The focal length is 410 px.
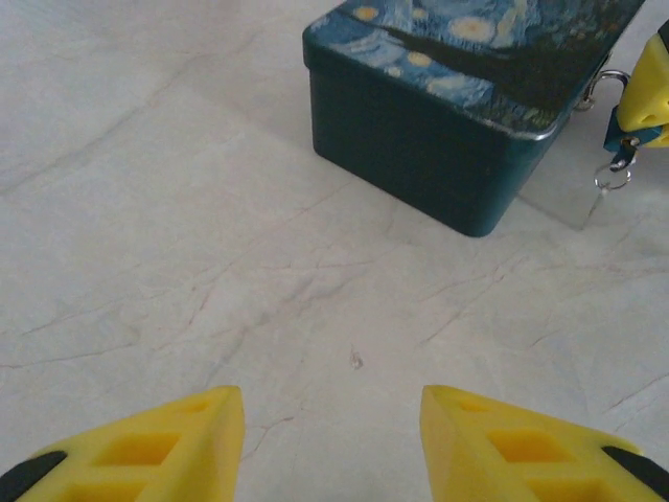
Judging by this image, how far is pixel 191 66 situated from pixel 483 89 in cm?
23.4

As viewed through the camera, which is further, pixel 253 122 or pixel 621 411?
pixel 253 122

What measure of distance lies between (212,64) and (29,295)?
0.692 feet

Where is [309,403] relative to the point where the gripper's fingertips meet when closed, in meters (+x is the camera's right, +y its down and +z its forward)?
(-0.009, 0.030, 0.085)

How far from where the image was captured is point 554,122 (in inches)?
6.56

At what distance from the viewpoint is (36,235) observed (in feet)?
0.752

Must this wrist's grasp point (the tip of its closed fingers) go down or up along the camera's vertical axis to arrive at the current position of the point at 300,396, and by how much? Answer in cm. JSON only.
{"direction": "down", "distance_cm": 2.8}

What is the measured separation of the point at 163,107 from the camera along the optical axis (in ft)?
0.950

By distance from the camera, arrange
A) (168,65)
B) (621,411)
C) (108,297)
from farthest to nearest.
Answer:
(168,65) → (108,297) → (621,411)

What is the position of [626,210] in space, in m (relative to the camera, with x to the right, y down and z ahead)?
(0.172, -0.024, 0.234)

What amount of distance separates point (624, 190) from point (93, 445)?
286 mm

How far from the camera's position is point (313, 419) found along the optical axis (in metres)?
0.174

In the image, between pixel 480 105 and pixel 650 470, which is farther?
pixel 480 105

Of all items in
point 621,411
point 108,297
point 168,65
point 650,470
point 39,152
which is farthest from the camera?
point 168,65

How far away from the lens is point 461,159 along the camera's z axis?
0.191m

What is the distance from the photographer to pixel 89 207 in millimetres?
240

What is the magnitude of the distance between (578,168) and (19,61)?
1.380 feet

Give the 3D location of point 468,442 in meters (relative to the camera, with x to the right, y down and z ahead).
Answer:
(0.023, 0.031, 0.065)

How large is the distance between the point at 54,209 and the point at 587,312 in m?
0.296

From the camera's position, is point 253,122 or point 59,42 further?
point 59,42

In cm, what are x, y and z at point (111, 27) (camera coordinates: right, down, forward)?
(-18.7, -19.4, 35.0)

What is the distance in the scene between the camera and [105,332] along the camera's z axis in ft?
0.646

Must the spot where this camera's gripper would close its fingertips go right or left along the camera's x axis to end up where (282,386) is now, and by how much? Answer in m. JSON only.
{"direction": "left", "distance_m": 0.021}

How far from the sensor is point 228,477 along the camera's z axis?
8.2cm

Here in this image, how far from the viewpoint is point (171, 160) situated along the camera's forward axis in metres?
0.261

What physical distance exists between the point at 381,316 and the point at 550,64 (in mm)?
142

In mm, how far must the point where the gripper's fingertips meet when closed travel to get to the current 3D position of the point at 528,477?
44
